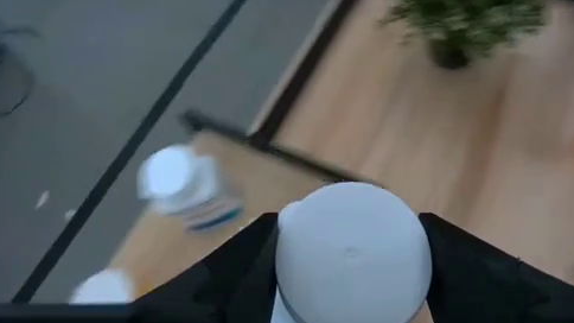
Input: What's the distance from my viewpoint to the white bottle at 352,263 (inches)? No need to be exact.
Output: 3
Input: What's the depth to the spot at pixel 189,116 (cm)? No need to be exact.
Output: 37
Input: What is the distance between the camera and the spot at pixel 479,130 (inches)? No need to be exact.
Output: 18
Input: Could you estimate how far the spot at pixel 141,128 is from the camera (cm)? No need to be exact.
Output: 176
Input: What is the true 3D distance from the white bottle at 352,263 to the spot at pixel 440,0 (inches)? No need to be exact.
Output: 15
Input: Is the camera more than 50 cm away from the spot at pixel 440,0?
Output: No
